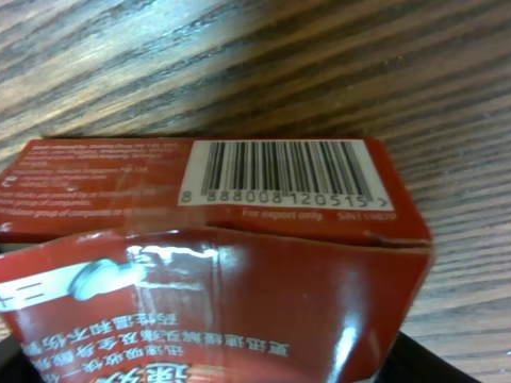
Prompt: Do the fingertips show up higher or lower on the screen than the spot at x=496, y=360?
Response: higher

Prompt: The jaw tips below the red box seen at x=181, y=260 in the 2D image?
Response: yes

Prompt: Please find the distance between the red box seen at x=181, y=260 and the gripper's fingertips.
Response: 50 millimeters

